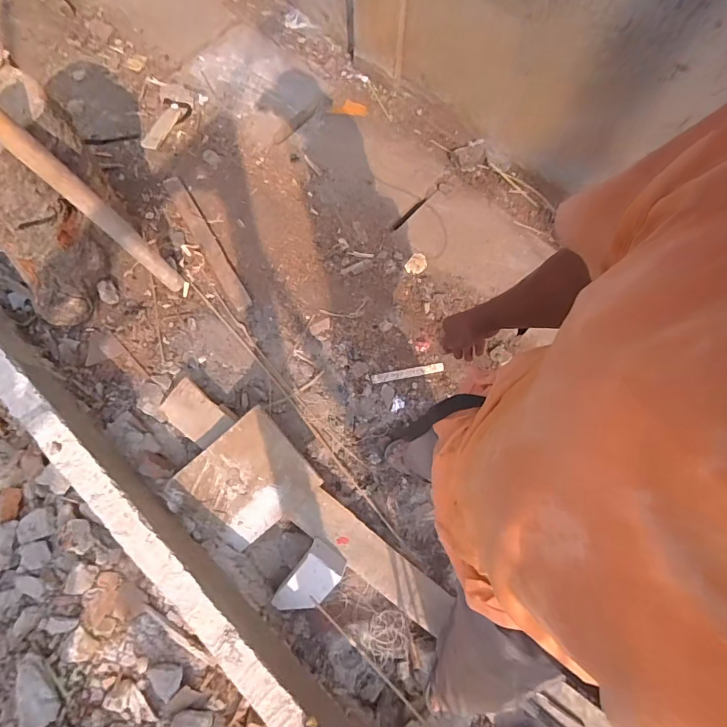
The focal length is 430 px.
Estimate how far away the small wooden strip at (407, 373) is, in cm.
141.8
